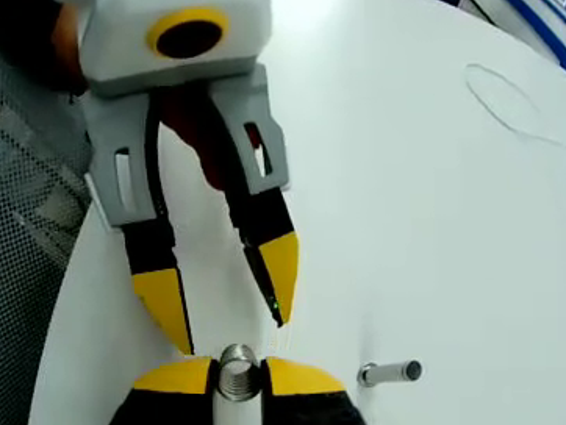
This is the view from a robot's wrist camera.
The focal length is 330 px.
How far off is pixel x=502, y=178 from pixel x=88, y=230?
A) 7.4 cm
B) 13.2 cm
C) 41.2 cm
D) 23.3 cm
C)
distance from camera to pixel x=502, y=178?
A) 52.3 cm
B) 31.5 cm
B)
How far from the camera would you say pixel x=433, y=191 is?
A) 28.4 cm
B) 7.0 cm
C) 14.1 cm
A)
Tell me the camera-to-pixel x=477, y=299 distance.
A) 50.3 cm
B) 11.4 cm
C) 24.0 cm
C)
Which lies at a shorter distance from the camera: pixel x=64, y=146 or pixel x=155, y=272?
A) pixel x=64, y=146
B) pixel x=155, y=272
B)
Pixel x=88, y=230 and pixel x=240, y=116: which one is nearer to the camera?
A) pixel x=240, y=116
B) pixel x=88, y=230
A)
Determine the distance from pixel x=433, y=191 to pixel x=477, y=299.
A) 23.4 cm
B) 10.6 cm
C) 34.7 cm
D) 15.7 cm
B)
